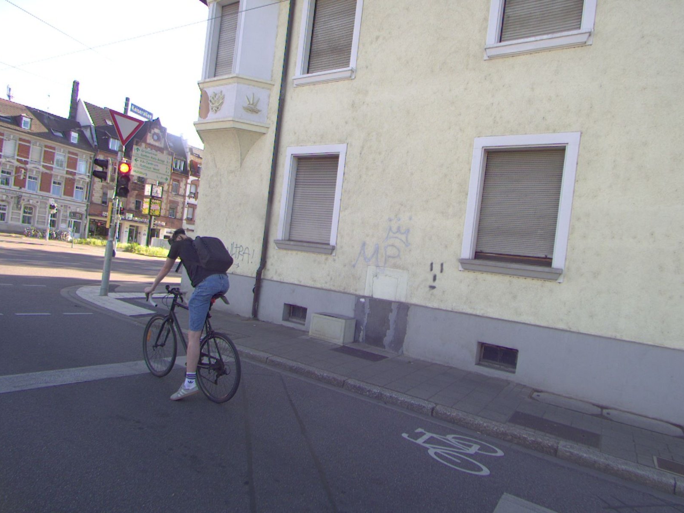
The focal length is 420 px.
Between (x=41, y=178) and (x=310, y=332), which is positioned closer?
(x=310, y=332)

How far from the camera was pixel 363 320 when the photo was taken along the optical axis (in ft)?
25.1

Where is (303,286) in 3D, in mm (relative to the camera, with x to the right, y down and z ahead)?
(-750, 575, 8493)

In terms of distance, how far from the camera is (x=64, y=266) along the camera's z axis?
55.0 ft

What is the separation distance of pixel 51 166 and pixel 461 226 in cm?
5937

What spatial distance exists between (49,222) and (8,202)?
7418mm

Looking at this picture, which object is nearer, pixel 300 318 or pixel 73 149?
pixel 300 318

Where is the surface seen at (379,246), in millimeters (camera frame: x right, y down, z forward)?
(699, -174, 7615)

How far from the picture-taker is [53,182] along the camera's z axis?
2082 inches

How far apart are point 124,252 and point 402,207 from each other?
31280 millimetres

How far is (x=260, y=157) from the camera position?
9.46 meters

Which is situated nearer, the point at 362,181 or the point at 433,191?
the point at 433,191

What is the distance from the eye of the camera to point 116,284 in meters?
12.9

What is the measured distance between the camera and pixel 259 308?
9.06 metres

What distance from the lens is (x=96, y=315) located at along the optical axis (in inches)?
324

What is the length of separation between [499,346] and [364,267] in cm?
273

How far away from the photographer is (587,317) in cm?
572

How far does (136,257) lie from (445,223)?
2700 centimetres

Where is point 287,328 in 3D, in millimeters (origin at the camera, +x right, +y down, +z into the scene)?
(-1057, 1376, 8400)

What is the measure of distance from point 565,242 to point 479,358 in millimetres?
2110

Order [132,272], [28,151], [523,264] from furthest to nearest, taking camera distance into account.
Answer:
[28,151] > [132,272] > [523,264]

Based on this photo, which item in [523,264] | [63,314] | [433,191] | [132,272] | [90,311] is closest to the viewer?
[523,264]

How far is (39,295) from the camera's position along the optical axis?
9.60 meters
